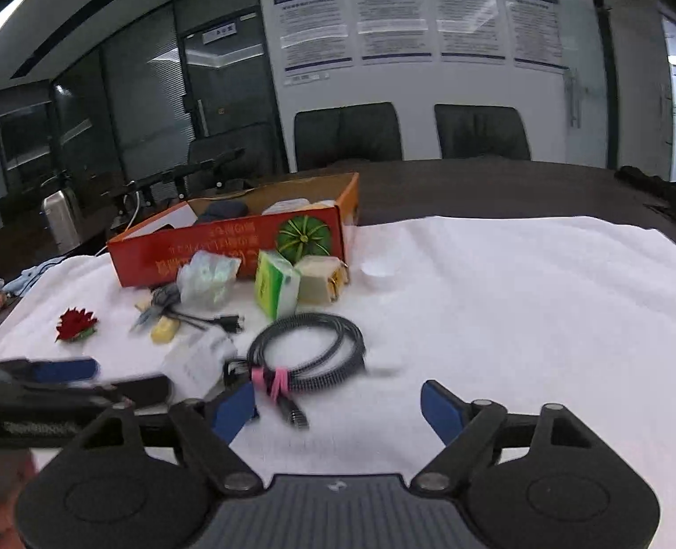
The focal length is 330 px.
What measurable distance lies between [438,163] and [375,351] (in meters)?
0.767

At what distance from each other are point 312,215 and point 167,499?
28.5 centimetres

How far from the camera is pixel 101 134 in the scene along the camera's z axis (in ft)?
9.280

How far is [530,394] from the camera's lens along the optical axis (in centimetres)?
17.3

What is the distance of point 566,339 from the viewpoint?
0.206 metres

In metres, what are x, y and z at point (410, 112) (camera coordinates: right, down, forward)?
(0.601, -1.388, 2.519)

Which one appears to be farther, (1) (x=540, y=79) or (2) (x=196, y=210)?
(1) (x=540, y=79)

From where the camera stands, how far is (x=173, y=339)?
0.283 meters

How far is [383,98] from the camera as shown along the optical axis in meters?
2.497

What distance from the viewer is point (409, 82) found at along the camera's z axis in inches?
94.16

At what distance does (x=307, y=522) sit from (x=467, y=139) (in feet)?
5.406

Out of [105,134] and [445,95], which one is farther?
[105,134]

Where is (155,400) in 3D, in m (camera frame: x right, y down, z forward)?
(-0.101, 0.067, 0.152)

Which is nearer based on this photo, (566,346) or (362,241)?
(566,346)

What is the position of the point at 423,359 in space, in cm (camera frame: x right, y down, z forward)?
(6.0, 5.9, 21.9)

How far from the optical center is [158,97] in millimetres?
2650

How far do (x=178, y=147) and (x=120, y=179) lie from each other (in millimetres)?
916

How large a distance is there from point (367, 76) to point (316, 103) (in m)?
0.497

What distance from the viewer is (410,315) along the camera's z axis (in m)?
0.267

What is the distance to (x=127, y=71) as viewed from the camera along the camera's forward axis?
2.499m

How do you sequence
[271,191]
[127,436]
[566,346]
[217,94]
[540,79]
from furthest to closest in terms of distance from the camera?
1. [217,94]
2. [540,79]
3. [271,191]
4. [566,346]
5. [127,436]

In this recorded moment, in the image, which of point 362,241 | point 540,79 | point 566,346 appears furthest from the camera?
point 540,79

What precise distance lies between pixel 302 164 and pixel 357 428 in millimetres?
1380
